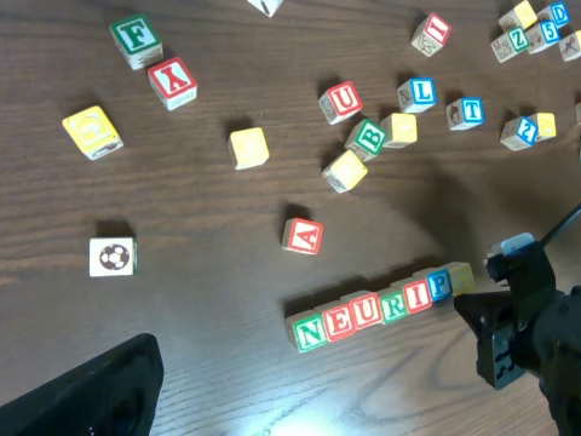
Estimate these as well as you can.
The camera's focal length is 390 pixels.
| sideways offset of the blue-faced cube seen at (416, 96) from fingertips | 7.5 centimetres to the right |
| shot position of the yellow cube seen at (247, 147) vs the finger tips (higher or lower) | higher |
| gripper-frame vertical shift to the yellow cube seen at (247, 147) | 2.9 centimetres down |
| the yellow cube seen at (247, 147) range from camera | 36.5 centimetres |
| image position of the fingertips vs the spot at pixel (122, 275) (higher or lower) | lower |
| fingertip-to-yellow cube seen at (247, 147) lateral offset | 9.4 centimetres to the left |
